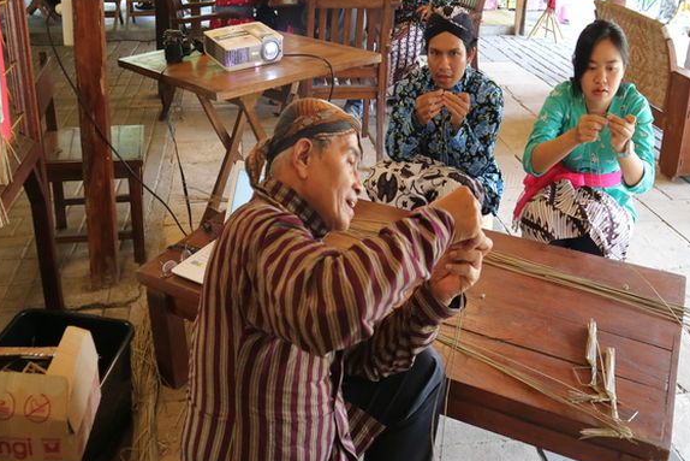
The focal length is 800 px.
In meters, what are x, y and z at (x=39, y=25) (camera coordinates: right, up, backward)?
(-2.71, 1.81, -7.06)

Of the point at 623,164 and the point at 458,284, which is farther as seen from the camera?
the point at 623,164

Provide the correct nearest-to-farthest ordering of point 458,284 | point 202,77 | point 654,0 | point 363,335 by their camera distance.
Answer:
1. point 363,335
2. point 458,284
3. point 202,77
4. point 654,0

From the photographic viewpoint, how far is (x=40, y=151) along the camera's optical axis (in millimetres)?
2203

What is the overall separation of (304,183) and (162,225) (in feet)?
7.72

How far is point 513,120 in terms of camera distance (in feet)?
16.6

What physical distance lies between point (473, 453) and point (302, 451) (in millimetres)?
960

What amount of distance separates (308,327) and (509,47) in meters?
6.51

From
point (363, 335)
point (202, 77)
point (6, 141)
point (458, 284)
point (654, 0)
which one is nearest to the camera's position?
point (363, 335)

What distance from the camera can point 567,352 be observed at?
5.86 feet

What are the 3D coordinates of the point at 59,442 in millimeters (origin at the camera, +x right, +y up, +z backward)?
(-540, -400, -1490)

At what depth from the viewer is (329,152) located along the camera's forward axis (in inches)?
50.0

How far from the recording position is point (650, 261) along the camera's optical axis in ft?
10.9

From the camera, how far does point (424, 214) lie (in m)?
1.20

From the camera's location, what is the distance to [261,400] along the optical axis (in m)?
1.29

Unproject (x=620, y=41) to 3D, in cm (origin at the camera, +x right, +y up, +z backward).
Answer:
(82, 56, -243)

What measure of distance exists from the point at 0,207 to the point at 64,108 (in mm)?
3517

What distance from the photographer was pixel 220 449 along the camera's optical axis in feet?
4.33

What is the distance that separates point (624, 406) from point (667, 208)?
8.23 ft

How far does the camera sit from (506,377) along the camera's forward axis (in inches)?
66.5

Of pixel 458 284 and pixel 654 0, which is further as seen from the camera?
pixel 654 0

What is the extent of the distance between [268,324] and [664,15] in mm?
8569

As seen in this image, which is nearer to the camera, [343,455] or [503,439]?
[343,455]
